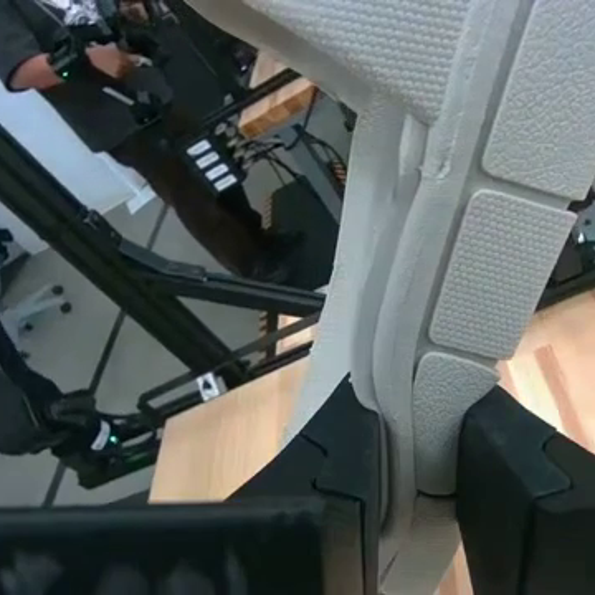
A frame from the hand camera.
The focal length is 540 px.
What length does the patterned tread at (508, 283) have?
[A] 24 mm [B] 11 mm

[A]

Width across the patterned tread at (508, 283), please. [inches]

0.6 in

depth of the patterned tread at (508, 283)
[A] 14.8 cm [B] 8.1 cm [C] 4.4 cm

[B]

